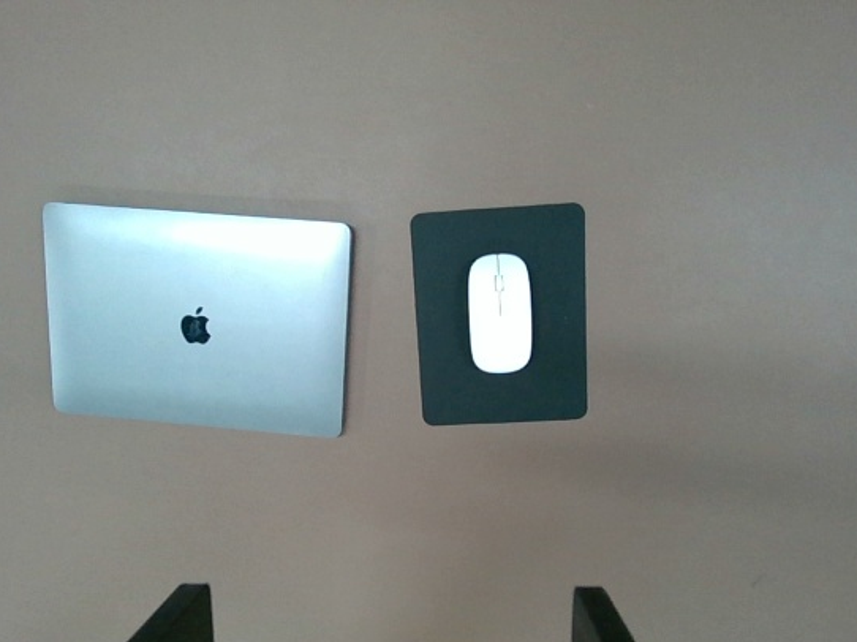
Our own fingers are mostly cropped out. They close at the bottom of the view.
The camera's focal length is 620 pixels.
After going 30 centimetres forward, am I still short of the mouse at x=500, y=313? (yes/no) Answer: yes
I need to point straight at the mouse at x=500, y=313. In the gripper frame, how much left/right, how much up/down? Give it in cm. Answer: Shift 7.5 centimetres right and 9.4 centimetres up.
